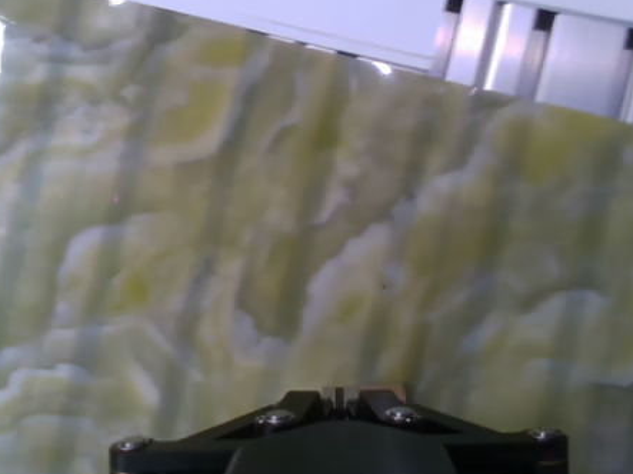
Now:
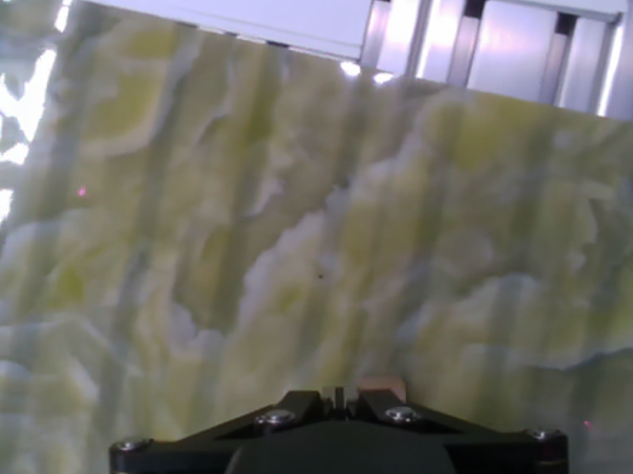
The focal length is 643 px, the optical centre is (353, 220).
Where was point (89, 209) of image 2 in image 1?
[156, 214]
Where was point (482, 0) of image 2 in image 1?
[552, 14]
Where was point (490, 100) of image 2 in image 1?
[558, 114]
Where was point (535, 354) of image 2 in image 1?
[597, 370]
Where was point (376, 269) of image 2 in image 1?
[440, 280]
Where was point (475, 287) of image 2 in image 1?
[539, 301]
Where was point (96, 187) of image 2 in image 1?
[164, 193]
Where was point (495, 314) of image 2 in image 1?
[558, 329]
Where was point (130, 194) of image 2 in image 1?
[197, 201]
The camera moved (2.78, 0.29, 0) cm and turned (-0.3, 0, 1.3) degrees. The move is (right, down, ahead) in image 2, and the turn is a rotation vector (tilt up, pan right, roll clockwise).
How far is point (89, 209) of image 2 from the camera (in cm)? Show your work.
Same point in image 1: (156, 214)
Lens distortion: small
Without the rotation = (156, 214) rotated by (0.3, 0, -1.3) degrees = (156, 215)
Parallax in x = 156 − 89 = 67 px
Pixels from centre = 156 − 353 = -197 px
Depth = (focal length × move right − pixels from centre × move ahead) ÷ parallax = (643 × 2.78 − (-197) × 0) ÷ 67 = (1787.54 − 0) ÷ 67 = 1787.54 ÷ 67 = 26.7 cm
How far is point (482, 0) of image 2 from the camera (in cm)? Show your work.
Same point in image 1: (552, 14)
Lens distortion: small
Without the rotation = (552, 14) rotated by (0.3, 0, -1.3) degrees = (548, 6)
Parallax in x = 548 − 482 = 66 px
Pixels from centre = 548 − 353 = 195 px
Depth = (focal length × move right − pixels from centre × move ahead) ÷ parallax = (643 × 2.78 − 195 × 0) ÷ 66 = (1787.54 − 0) ÷ 66 = 1787.54 ÷ 66 = 27.1 cm
